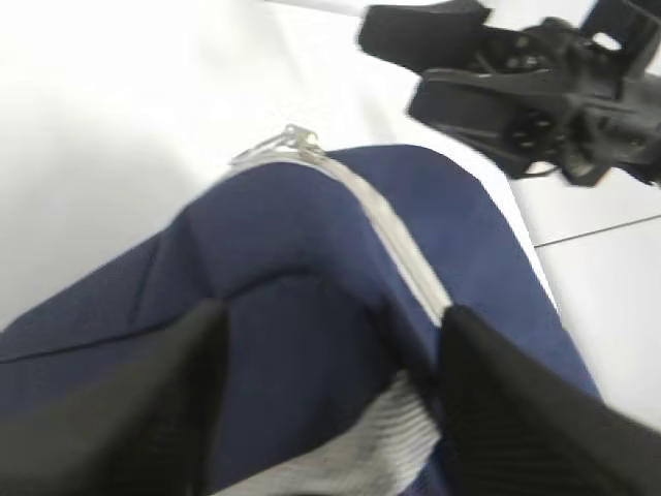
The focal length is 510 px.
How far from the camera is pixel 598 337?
0.745 metres

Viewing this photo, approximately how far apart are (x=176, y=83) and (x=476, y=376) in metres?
0.348

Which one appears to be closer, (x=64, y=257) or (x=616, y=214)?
(x=64, y=257)

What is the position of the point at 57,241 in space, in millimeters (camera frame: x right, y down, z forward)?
(-156, 6, 293)

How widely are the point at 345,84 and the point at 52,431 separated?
48.9 centimetres

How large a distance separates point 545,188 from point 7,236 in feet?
2.249

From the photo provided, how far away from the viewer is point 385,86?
56.9 centimetres

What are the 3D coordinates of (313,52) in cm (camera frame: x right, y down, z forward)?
(-1.7, -17.6, 50.3)

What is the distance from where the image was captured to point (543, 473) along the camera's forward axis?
0.075 metres

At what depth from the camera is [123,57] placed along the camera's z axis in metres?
0.360

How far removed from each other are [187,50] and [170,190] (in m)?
0.124

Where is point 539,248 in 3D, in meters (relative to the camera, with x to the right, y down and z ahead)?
(0.299, 0.025, 0.730)

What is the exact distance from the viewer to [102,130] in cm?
33.3

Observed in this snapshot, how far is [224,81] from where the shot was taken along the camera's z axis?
415mm

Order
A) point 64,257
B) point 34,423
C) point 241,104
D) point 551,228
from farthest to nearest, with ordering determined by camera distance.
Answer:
point 551,228 → point 241,104 → point 64,257 → point 34,423

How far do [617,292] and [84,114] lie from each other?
2.442ft

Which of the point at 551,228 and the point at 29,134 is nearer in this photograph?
the point at 29,134

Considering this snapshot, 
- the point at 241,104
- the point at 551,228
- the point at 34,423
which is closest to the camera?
the point at 34,423

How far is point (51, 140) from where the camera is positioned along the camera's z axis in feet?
1.013

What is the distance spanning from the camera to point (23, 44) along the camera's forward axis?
316 mm

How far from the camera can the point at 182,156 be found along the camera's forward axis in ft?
1.199

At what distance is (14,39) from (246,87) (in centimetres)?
16.8
